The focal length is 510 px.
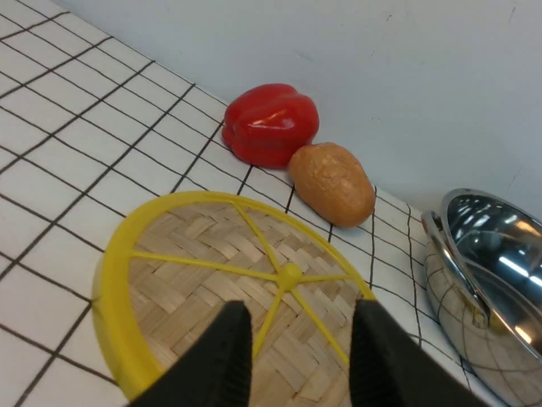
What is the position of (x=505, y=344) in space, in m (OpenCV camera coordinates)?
(0.176, 0.106, 0.377)

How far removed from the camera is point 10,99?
0.383 meters

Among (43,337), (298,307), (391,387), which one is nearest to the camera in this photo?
(391,387)

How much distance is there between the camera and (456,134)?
56.8 cm

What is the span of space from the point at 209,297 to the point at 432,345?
0.716ft

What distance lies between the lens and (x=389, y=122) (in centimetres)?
56.8

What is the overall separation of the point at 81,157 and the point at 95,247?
8.3cm

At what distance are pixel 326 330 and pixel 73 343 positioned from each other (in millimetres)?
149

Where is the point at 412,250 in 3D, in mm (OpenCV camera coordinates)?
(146, 48, 518)

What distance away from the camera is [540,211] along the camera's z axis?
23.76 inches

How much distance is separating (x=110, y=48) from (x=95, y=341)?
1.062 feet

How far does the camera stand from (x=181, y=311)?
0.949ft

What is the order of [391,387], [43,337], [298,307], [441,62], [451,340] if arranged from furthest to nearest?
[441,62]
[451,340]
[298,307]
[43,337]
[391,387]

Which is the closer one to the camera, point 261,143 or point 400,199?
point 261,143

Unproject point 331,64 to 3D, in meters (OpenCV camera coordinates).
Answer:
(0.064, -0.147, 0.539)

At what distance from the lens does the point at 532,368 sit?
1.205 ft

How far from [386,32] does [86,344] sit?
411 mm

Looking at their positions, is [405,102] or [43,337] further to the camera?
[405,102]

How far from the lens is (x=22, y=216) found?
31.3 centimetres

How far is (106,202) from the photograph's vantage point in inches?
13.98

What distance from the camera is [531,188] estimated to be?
590 mm

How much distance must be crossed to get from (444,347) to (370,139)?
9.85 inches

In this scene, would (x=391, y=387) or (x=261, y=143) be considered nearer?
(x=391, y=387)
